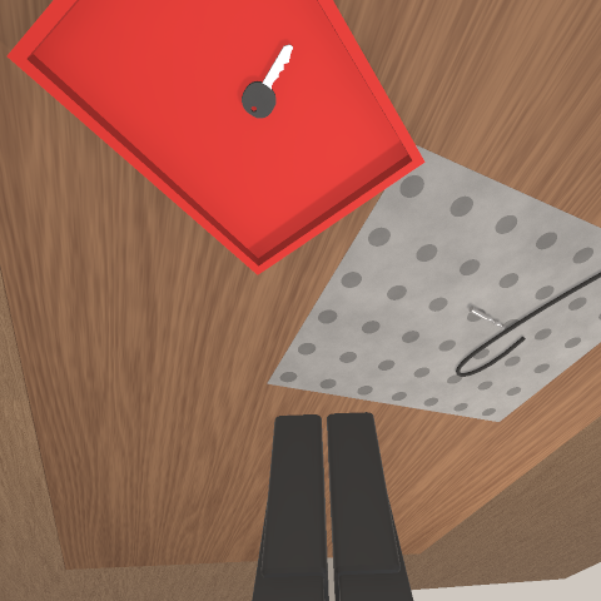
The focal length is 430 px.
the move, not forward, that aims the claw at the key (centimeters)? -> left 3cm; up 5cm
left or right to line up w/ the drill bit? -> right
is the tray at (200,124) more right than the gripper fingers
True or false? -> false
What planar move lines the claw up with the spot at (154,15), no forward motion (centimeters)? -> left 10cm; up 9cm
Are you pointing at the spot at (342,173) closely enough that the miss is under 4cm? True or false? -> true
